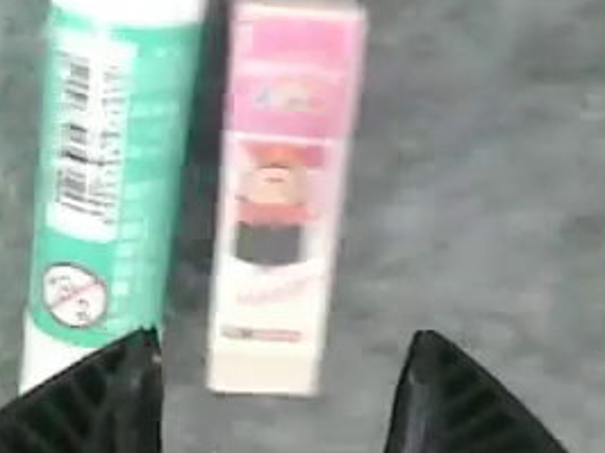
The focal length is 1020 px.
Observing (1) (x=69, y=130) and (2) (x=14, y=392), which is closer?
(1) (x=69, y=130)

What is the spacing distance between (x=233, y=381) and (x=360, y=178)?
3.7 centimetres

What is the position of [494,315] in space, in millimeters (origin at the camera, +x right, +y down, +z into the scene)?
(32, 15, 172)

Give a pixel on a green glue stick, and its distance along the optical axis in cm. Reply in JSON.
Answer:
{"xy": [114, 226], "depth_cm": 14.7}

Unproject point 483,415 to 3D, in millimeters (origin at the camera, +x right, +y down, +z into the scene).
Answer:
(20, 21, 118)

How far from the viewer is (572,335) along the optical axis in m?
0.174

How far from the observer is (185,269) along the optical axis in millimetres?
167

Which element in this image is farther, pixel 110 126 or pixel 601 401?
pixel 601 401

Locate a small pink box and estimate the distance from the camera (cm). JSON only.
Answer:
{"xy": [280, 194], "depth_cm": 14.3}

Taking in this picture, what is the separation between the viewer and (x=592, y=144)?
160 mm

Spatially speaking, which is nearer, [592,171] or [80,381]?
[80,381]

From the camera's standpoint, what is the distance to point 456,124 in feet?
0.518

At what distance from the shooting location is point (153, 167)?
14.5 cm

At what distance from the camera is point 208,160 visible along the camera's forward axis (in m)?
0.159

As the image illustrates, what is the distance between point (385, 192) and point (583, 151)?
0.031 metres

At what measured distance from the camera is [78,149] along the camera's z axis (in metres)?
0.142

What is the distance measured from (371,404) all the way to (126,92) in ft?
0.240

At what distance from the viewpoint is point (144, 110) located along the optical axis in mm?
140
